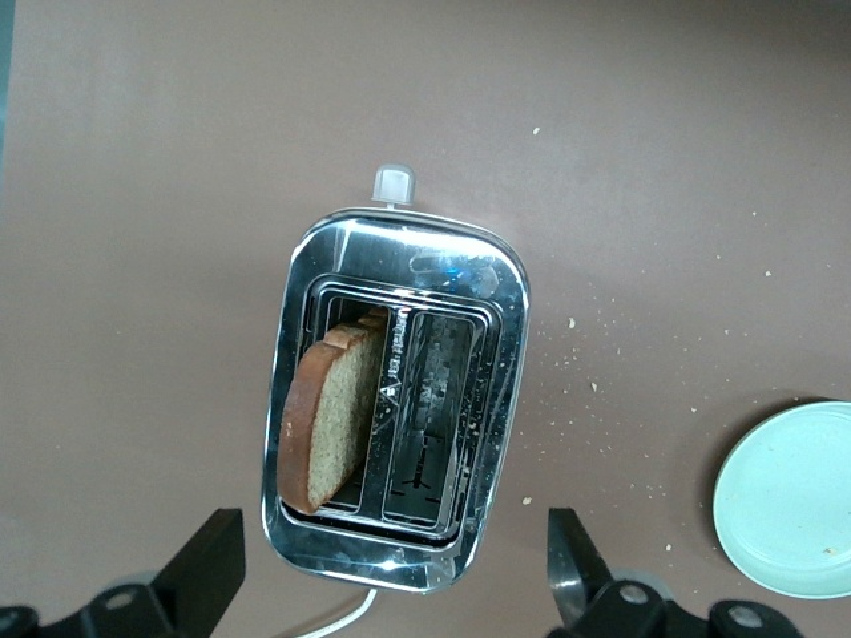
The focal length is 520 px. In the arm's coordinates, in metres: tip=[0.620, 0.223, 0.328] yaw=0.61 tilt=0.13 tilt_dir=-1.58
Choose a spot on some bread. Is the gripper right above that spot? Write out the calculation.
Bread: at (329, 406)
Going straight down, the gripper lands at: (446, 321)
Error right in the image ≈ -0.055 m
Error up in the image ≈ -0.007 m
Image right, in the arm's axes = (cos(yaw), sin(yaw)) = (cos(0.61), sin(0.61)) = (0.820, 0.573)
Image up, in the arm's axes = (-sin(yaw), cos(yaw)) = (-0.573, 0.820)
Move = error right * image right + error up * image up = -0.055 * (0.820, 0.573) + (-0.007) * (-0.573, 0.820) = (-0.041, -0.037) m
Goal = tip + move = (0.620, 0.223) + (-0.041, -0.037) = (0.579, 0.186) m
Length of the move = sqrt((-0.041)^2 + (-0.037)^2) = 0.055 m
Lined up (within 0.02 m)? 0.055 >= 0.02, so no
